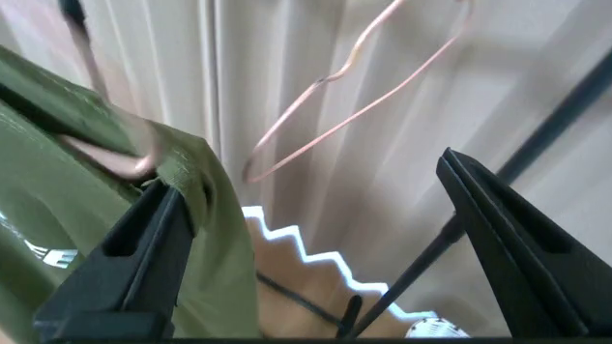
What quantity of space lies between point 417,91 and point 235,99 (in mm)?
424

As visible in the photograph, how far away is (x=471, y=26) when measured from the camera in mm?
472

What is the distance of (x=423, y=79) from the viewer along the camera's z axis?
0.56m

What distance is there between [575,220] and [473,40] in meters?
0.46

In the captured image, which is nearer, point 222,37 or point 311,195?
point 222,37

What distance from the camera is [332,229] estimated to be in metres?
1.02

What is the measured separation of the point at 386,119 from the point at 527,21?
0.914ft

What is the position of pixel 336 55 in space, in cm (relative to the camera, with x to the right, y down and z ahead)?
(5.8, -21.7, 58.4)

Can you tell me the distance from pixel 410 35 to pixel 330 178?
426 mm

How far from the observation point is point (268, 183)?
3.149 feet

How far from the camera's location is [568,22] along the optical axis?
425mm

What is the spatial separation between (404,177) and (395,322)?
0.54 metres

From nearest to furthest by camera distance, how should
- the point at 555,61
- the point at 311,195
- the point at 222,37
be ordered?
the point at 555,61 < the point at 222,37 < the point at 311,195

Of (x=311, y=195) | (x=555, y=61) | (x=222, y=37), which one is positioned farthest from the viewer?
(x=311, y=195)

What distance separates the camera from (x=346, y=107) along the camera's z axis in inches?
26.15

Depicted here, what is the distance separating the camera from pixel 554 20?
428 millimetres

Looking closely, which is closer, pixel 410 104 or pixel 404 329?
pixel 410 104

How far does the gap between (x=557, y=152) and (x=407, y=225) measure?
15.43 inches

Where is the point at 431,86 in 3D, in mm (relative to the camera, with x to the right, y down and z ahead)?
(228, -154, 565)

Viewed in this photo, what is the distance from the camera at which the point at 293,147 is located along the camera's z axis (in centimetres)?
81.1

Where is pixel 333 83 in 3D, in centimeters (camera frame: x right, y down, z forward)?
(5.5, -17.8, 63.1)

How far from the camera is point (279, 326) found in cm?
95.6
